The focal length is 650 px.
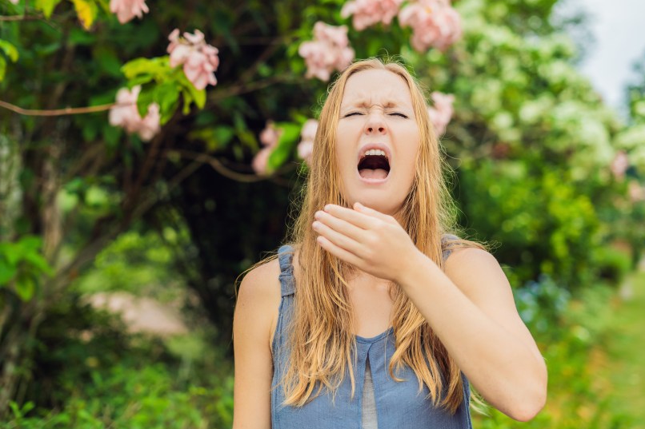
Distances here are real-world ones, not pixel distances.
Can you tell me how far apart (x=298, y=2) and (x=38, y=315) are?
2.06 meters

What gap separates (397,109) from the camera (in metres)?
1.33

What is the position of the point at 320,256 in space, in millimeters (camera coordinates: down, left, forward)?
(88, 4, 1365)

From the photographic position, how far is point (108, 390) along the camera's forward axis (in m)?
3.24

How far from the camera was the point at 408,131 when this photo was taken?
1.29 m

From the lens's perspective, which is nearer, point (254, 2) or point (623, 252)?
point (254, 2)

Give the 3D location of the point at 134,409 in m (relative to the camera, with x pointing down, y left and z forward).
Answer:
(0.83, 0.79, 2.72)

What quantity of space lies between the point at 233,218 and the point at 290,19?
1568 millimetres

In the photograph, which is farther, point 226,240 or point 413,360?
point 226,240

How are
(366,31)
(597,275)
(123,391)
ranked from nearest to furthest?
(366,31), (123,391), (597,275)

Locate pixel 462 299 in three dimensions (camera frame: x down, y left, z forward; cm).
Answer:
(14, -22, 104)

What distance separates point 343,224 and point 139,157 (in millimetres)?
2848

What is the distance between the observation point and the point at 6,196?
279cm

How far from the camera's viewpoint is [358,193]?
123cm

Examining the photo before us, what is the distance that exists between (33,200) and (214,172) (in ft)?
3.93

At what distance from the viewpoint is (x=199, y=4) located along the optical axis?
10.1ft

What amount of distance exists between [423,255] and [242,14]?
298cm

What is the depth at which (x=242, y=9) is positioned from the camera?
3.33 meters

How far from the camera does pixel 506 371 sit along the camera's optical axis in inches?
39.7

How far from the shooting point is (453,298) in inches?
40.6

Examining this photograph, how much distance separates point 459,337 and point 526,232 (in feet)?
20.6

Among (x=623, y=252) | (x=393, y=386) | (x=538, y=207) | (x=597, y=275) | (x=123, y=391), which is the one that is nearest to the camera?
(x=393, y=386)

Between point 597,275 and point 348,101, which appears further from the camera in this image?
point 597,275
